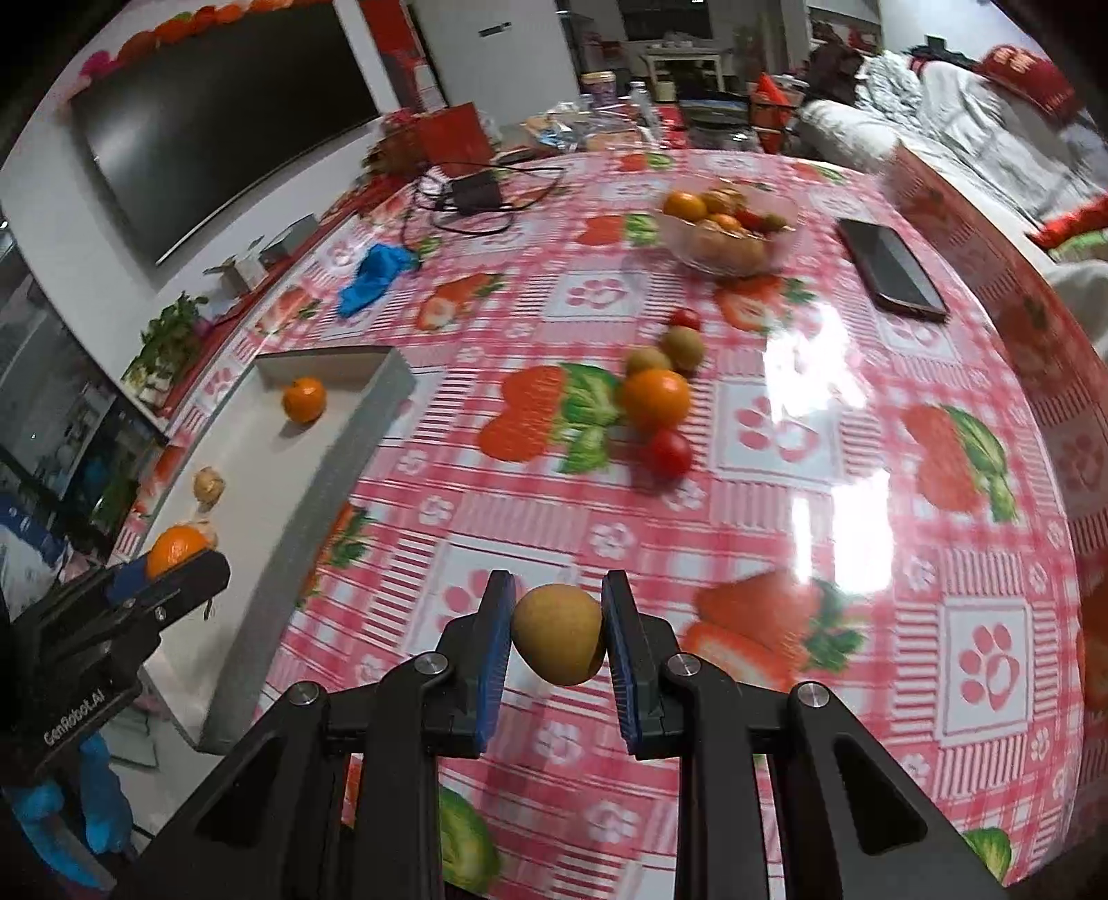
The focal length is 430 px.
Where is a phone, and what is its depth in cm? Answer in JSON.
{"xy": [890, 267], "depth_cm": 24.9}
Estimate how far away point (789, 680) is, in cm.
13.7
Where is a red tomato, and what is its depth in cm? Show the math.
Pixel: (669, 452)
Edge pixels: (651, 437), (686, 473)
Size in the image = √((686 − 651)² + (473 − 437)²) = 50 px
Real size ≈ 2.3 cm
Distance from the camera = focal length × real size / size in the image = 430 × 2.3 / 50 = 19.8 cm
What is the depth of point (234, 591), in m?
0.216
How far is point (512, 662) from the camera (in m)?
0.168
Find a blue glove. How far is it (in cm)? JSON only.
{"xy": [378, 271], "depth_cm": 39.0}
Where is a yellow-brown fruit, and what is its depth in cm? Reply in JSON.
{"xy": [558, 634], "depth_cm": 9.6}
